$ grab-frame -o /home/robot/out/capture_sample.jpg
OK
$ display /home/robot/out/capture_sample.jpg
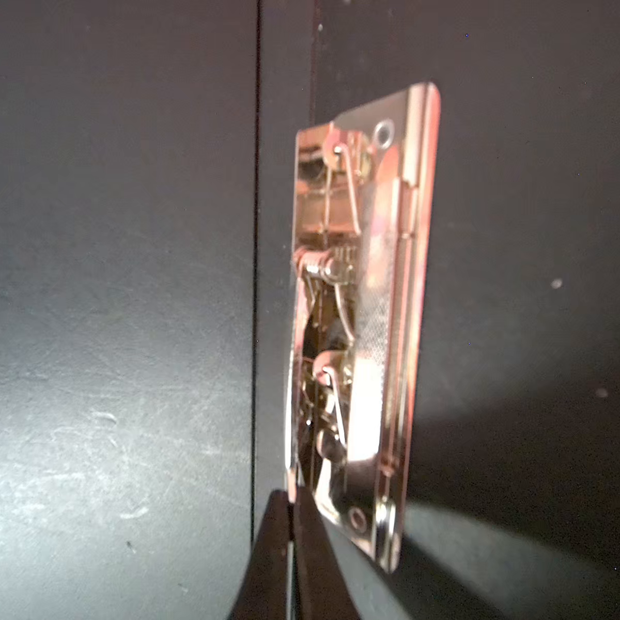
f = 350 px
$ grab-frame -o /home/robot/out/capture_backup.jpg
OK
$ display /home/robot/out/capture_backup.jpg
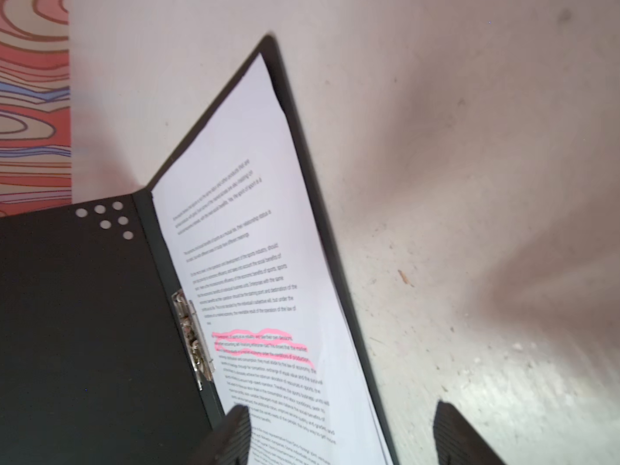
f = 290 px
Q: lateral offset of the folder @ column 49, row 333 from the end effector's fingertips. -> Left by 0.252 m
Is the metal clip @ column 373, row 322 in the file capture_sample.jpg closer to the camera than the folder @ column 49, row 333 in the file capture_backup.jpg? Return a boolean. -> True
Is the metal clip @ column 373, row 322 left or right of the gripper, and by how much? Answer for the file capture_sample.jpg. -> Right by 0.024 m
